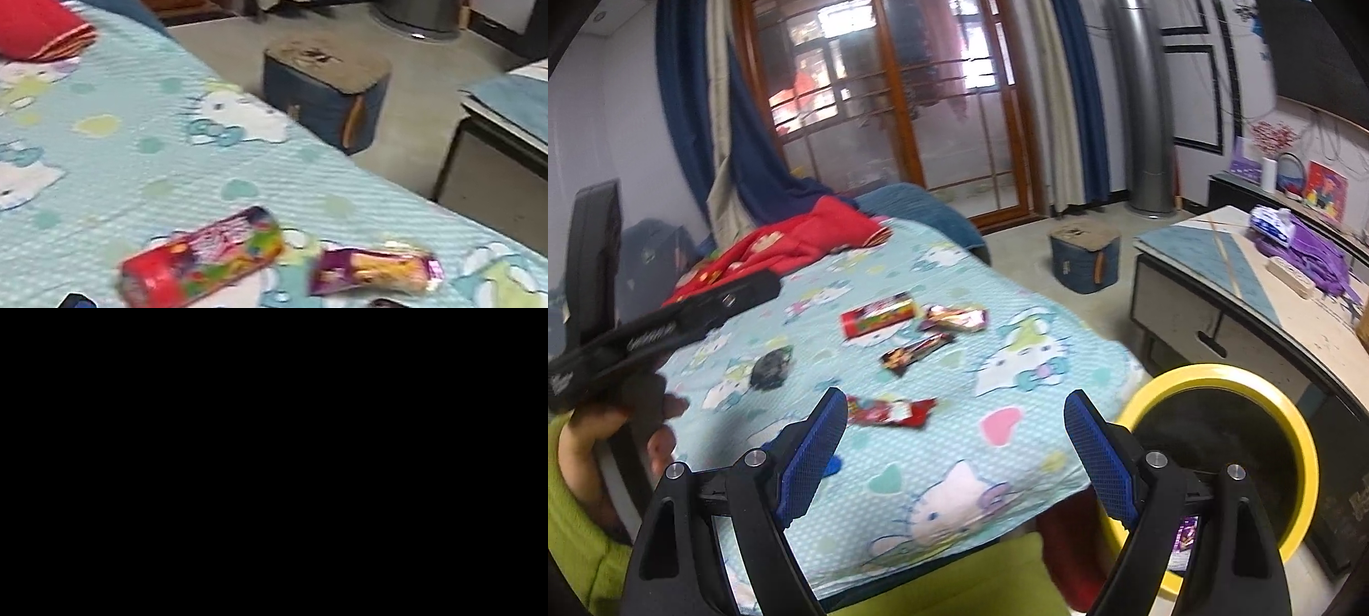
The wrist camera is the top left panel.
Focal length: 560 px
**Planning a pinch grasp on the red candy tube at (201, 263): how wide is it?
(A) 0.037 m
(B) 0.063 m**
A

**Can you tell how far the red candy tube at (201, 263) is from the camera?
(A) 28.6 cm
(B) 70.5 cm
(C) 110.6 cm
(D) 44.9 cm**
A

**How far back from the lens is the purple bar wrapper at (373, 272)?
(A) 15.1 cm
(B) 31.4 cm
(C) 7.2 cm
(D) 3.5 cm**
B

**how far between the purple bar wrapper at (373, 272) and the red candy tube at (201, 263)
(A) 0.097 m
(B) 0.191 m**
A

